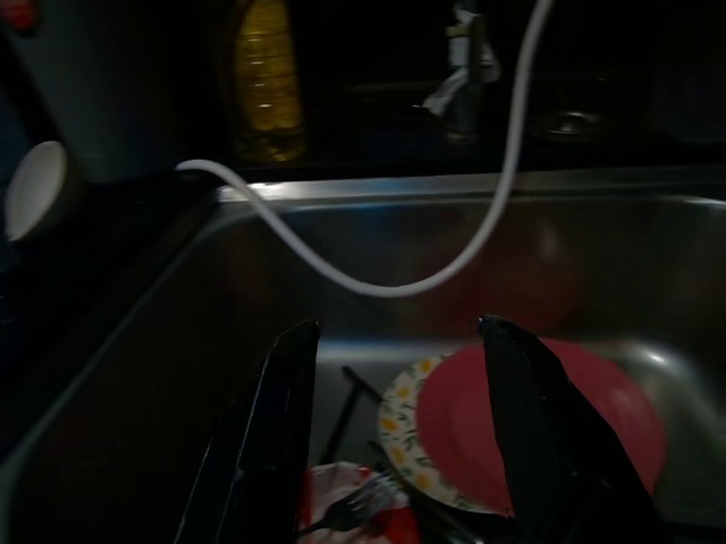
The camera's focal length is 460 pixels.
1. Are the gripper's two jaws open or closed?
Open, with a gap between
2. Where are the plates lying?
In a metal sink
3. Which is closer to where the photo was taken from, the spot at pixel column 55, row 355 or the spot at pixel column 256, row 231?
The closer one is the spot at pixel column 55, row 355.
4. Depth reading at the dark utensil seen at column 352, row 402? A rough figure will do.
Around 19 inches.
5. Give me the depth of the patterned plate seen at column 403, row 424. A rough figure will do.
Estimated at 17 inches.
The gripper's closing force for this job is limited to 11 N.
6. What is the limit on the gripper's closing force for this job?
The closing force is limited to 11 N.
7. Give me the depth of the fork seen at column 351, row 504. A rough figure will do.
The fork seen at column 351, row 504 sits about 13 inches away.
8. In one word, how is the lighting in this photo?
Dim
